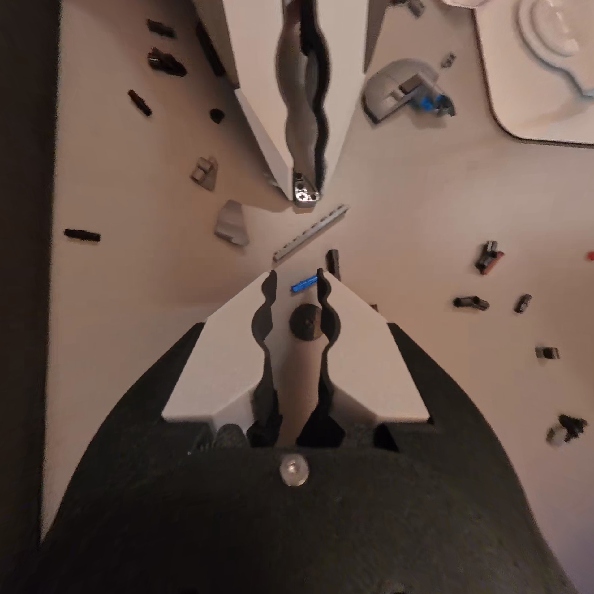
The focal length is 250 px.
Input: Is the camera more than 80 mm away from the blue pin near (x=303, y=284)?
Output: yes
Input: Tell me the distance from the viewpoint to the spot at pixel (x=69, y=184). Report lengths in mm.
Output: roughly 148 mm
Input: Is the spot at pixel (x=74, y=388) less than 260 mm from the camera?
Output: yes
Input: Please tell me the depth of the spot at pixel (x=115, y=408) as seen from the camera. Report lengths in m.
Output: roughly 0.064 m
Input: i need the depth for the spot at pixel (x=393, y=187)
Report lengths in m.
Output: roughly 0.191 m
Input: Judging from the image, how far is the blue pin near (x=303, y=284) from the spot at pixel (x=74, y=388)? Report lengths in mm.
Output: roughly 140 mm
